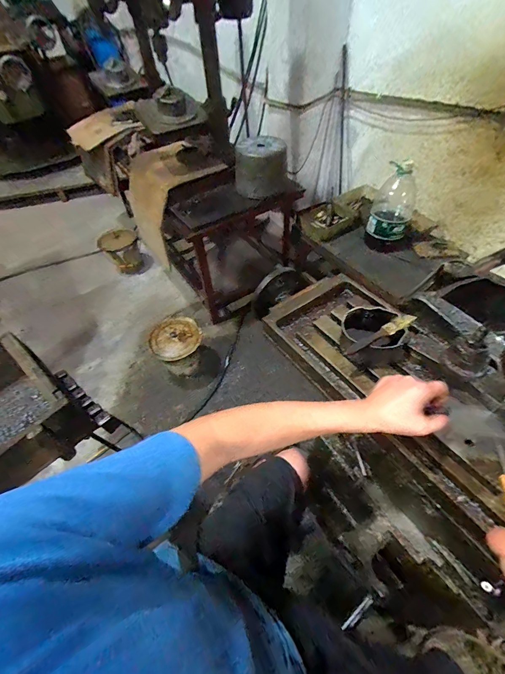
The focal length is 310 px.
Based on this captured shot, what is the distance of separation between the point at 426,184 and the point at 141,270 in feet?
5.994

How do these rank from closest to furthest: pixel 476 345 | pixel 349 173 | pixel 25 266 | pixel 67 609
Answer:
pixel 67 609, pixel 476 345, pixel 349 173, pixel 25 266

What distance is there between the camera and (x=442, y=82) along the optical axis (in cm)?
135.5

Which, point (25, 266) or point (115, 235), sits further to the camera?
point (25, 266)

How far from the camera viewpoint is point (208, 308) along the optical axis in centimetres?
187.8

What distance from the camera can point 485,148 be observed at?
4.321 ft

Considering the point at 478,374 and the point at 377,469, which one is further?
the point at 377,469

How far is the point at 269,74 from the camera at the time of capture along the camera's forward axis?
2.057 metres

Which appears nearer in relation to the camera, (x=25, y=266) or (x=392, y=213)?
(x=392, y=213)

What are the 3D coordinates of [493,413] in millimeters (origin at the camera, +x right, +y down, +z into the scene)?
(379, 119, 483)

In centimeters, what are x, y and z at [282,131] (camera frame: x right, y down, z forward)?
(19.7, -135.7, 203.5)

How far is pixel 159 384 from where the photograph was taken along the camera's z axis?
1.624 metres

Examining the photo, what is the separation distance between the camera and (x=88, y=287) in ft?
7.137

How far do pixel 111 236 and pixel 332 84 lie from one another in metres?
1.591

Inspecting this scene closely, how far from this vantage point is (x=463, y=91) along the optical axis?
1.307 meters

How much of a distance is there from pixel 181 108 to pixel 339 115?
0.933 m

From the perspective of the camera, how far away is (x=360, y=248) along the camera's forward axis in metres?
1.574

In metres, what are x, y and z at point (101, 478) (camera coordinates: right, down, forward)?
(-0.124, 0.116, 0.252)

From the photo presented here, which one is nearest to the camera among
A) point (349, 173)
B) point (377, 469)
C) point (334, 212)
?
point (377, 469)

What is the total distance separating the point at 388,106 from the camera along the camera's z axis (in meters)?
1.579

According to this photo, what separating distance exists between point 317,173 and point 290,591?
2175 millimetres

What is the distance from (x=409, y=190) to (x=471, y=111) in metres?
0.403

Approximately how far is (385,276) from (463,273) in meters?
0.894
